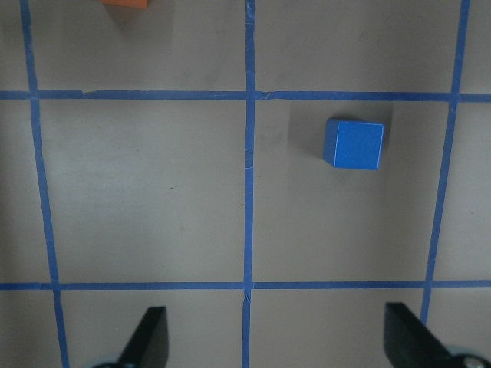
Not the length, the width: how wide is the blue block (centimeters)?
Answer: 6.3
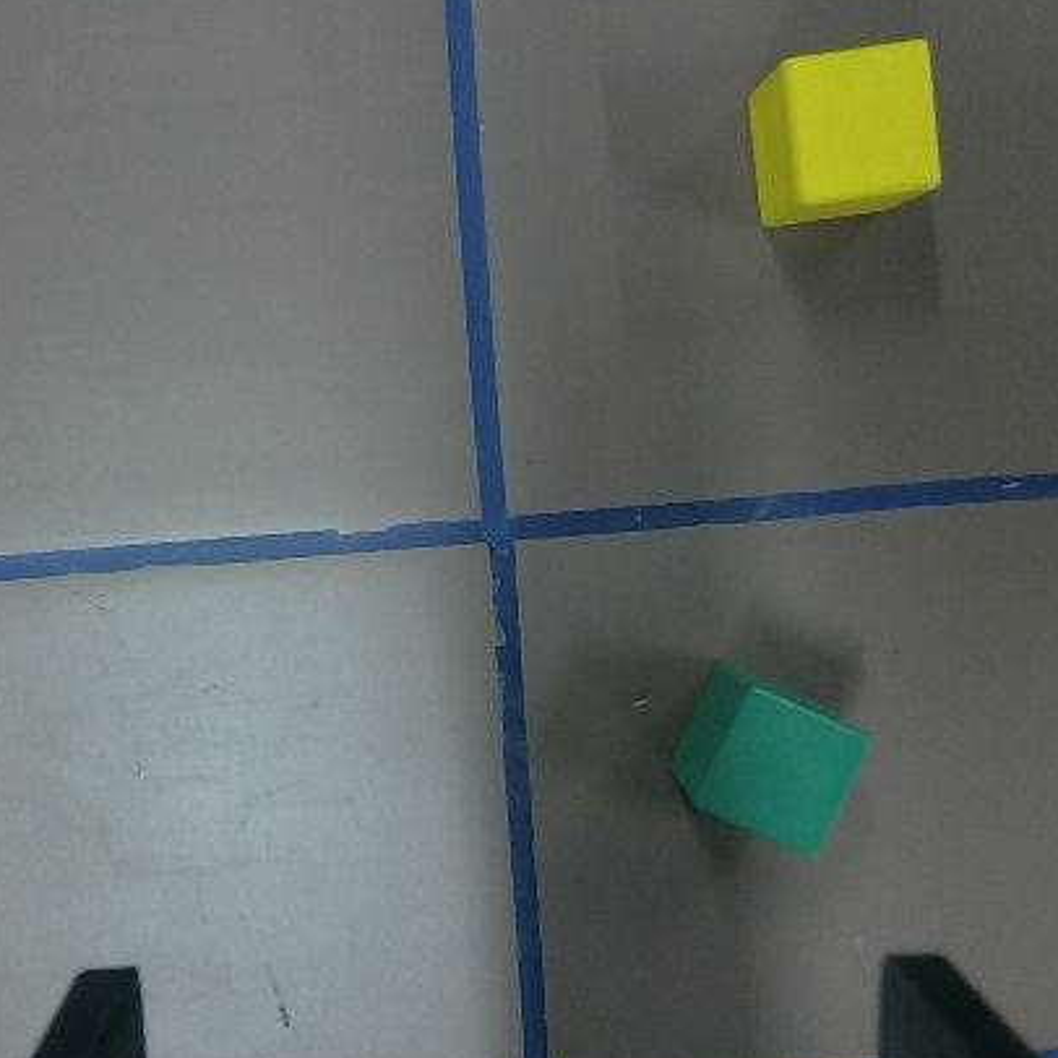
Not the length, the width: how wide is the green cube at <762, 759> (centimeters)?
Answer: 6.1
